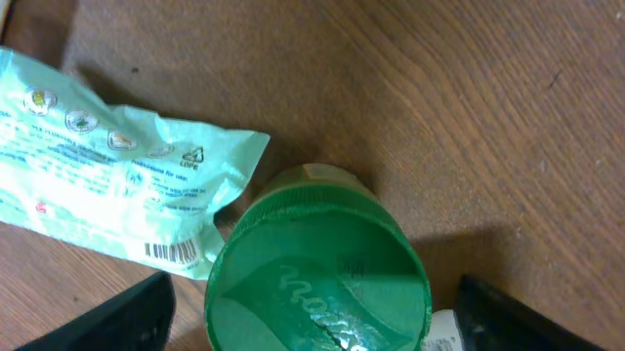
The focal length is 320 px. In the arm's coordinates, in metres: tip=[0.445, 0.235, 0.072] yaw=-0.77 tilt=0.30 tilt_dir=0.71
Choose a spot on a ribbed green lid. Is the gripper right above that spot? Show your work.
Ribbed green lid: pixel (319, 287)
Where the gripper would land: (309, 290)
Offset right in the picture ~ 0.003 m
Offset up in the picture ~ 0.004 m
Picture right, in the arm's axes = (cos(yaw), sin(yaw)) = (cos(-0.77), sin(-0.77)) = (0.718, -0.696)
Picture up, in the arm's axes = (-sin(yaw), cos(yaw)) = (0.696, 0.718)
Move = offset right * picture right + offset up * picture up = 0.003 * (0.718, -0.696) + 0.004 * (0.696, 0.718) = (0.005, 0.001) m
New position = tip + move = (0.445, 0.235) + (0.005, 0.001) = (0.450, 0.236) m
Length of the move = sqrt(0.005**2 + 0.001**2) = 0.005 m
Lined up (within 0.02 m)? 0.005 < 0.02, so yes
